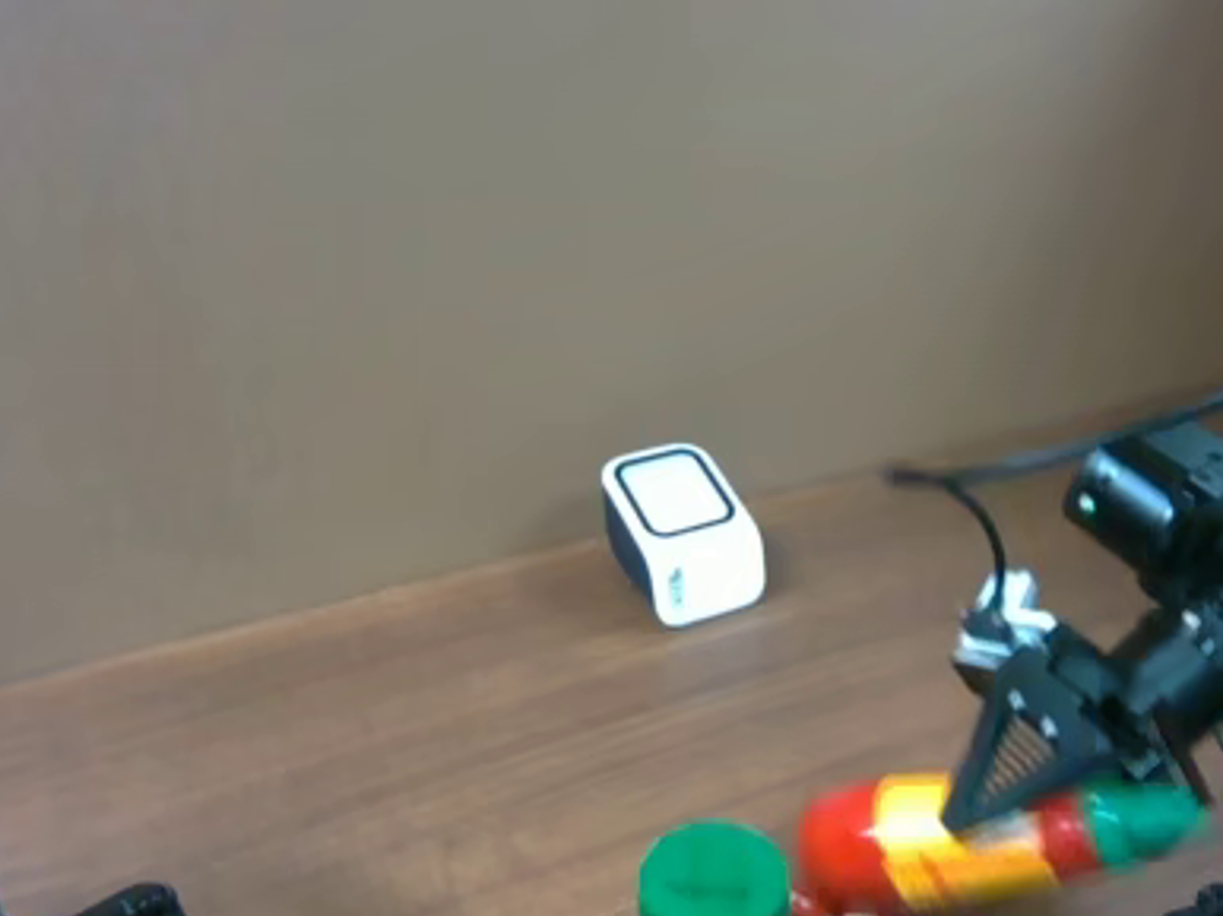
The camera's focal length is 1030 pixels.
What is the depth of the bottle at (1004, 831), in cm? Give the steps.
Real span ≈ 18.1 cm
Edge pixels: (804, 857), (1203, 807)
Span in the image = √((1203 - 804)² + (857 - 807)²) = 402 px
Depth = focal length × real span / span in the image = 1030 × 18.1 / 402 = 46.4 cm
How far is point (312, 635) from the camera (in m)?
0.744
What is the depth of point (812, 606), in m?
0.757
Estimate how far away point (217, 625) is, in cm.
75.4
